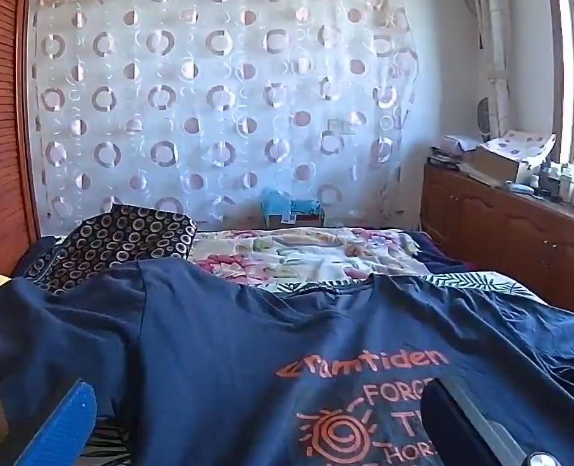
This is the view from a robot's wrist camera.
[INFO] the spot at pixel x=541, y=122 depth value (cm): 178.1
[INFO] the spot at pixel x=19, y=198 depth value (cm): 104.5
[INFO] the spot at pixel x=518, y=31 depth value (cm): 179.2
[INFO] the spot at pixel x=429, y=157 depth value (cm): 233.2
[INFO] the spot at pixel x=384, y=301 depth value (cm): 48.5
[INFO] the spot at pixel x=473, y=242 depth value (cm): 192.2
